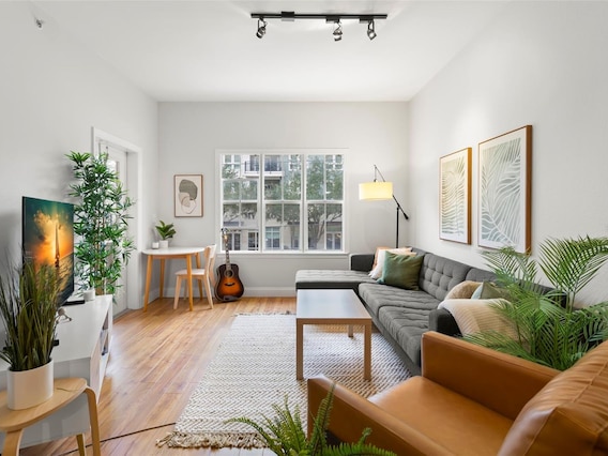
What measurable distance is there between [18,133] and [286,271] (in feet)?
11.2

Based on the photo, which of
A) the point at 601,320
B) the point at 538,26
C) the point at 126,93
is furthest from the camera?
the point at 126,93

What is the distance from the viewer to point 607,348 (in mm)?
976

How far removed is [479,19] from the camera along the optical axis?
2.81 m

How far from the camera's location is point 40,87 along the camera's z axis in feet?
8.45

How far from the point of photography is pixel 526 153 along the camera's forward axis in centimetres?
236

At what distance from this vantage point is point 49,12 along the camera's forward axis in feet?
8.78

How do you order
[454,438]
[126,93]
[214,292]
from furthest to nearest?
1. [214,292]
2. [126,93]
3. [454,438]

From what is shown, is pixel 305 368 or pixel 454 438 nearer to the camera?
pixel 454 438

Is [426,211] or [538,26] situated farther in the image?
[426,211]

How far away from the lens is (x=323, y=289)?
11.9 feet

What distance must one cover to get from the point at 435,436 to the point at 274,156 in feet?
14.1

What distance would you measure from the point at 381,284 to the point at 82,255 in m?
2.91

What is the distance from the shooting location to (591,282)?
6.13 ft

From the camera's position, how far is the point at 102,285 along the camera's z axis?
299 cm

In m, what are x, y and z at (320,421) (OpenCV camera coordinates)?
(0.04, 0.45, 0.79)

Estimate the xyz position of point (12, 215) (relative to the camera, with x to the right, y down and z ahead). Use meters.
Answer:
(-1.98, -0.08, 2.27)

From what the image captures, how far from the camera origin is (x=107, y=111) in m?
3.60

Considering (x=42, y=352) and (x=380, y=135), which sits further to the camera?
(x=380, y=135)

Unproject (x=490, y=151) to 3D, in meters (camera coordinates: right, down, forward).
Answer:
(1.55, -0.63, 2.81)

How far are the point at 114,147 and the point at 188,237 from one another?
1.58 metres

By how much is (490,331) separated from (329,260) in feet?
10.7

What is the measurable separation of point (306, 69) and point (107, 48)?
200 centimetres
